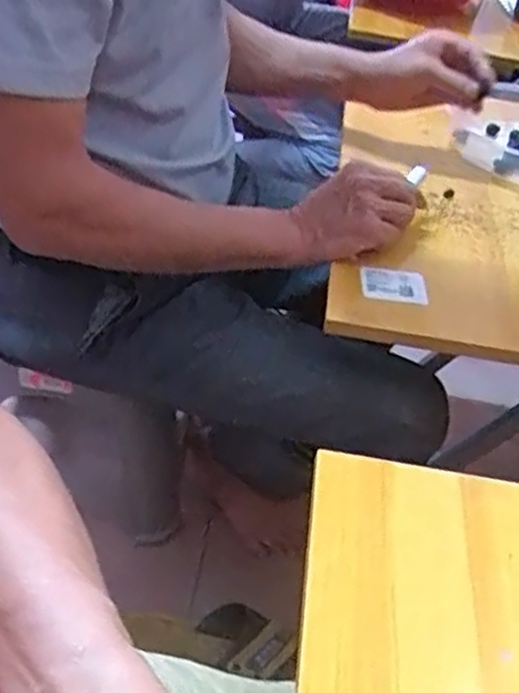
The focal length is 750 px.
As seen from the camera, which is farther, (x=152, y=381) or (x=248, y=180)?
(x=248, y=180)

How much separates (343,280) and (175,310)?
17.0cm

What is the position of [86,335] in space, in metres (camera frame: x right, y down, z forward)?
(-0.172, -0.011, 0.753)

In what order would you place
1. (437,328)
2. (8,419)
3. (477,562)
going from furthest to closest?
(437,328), (477,562), (8,419)

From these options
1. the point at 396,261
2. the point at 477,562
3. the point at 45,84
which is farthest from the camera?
the point at 396,261

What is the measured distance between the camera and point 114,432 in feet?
3.546

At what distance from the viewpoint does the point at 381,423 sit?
734 millimetres

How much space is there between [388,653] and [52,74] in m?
0.444

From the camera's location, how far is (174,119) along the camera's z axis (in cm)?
70.1

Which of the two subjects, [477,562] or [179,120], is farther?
[179,120]

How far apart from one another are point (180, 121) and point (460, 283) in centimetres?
29.8

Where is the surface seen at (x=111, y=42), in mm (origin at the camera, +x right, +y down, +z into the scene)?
(-115, -236, 603)

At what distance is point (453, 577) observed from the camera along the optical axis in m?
0.440

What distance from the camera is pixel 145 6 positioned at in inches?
22.48

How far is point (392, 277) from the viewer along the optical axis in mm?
692

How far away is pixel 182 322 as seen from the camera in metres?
0.748

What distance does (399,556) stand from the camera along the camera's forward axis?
17.86 inches

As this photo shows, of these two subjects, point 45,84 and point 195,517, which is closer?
point 45,84

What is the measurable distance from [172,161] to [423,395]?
33.1 cm

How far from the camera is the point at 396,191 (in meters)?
0.703

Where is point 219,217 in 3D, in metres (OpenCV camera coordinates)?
(-0.035, -0.114, 0.675)

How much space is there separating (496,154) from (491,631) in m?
0.641

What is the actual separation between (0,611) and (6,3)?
0.385 metres
